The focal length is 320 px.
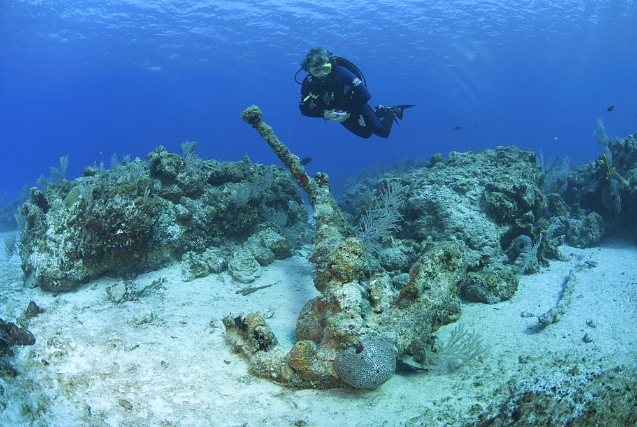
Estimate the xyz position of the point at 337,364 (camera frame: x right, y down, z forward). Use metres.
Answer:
(0.17, 1.39, 2.92)

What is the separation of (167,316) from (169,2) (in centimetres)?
4004

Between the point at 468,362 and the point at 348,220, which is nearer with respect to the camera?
the point at 468,362

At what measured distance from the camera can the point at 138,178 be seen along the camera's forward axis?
5.70m

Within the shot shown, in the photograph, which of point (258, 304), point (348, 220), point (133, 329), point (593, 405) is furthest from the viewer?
point (348, 220)

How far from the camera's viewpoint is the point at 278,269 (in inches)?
231

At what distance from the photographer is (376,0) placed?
3531cm

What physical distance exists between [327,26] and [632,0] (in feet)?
120

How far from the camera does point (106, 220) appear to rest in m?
5.02

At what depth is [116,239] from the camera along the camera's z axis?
16.7 feet

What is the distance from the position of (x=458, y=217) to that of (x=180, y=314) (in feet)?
15.5

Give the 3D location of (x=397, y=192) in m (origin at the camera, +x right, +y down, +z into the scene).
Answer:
(1.40, -0.37, 5.61)

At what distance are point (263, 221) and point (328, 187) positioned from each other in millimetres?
2178

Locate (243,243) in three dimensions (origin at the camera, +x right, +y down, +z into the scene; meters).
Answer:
(-1.54, 0.62, 6.50)

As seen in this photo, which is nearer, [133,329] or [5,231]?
[133,329]

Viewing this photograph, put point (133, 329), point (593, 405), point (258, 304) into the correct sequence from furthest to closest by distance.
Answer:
point (258, 304) → point (133, 329) → point (593, 405)

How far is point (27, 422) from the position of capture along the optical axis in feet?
8.22

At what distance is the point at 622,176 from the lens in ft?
24.4

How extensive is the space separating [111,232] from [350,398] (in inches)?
173

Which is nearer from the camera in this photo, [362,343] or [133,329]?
[362,343]

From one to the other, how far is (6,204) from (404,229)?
83.0ft

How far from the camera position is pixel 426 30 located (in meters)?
42.1

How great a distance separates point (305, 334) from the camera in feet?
11.9
